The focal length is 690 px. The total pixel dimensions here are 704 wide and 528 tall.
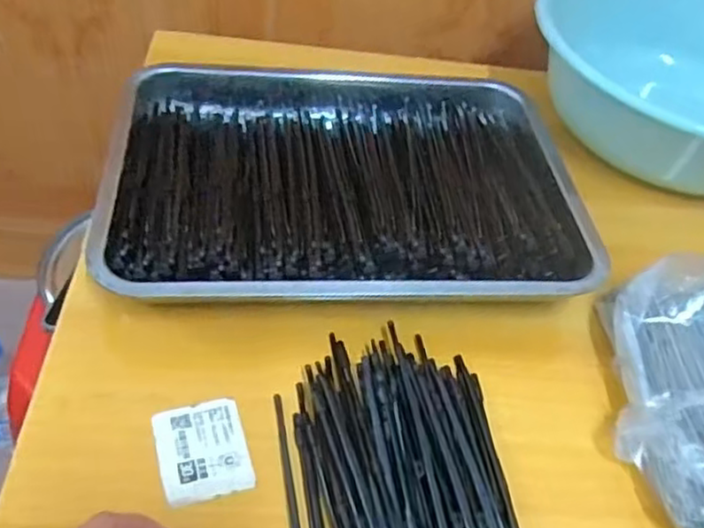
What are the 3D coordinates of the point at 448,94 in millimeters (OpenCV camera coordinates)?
(88, -154, 628)

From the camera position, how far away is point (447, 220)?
0.51 metres

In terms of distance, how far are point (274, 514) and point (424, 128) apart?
352 mm

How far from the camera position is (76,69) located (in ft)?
2.69

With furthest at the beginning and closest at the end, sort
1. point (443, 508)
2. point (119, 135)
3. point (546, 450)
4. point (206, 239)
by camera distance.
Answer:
point (119, 135)
point (206, 239)
point (546, 450)
point (443, 508)

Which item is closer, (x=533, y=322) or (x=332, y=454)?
(x=332, y=454)

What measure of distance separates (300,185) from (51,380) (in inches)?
8.77

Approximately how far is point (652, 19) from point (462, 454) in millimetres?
472

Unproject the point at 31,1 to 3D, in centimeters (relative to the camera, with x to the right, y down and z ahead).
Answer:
(-35.2, -28.8, 76.0)

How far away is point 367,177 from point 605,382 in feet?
0.76

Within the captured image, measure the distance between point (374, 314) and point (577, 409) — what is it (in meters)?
0.15

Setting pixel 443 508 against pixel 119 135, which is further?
pixel 119 135

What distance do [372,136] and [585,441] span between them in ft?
0.97

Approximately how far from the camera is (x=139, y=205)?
19.12 inches

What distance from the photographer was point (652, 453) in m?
0.41

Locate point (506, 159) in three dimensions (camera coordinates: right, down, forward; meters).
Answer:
(0.125, -0.085, 0.559)

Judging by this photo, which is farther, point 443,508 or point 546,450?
point 546,450

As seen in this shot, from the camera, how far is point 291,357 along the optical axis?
0.44m

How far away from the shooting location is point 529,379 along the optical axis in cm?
45.8

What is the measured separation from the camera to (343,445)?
1.299 ft

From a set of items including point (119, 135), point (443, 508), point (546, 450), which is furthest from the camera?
point (119, 135)

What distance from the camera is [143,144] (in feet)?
1.76

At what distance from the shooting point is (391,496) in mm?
370
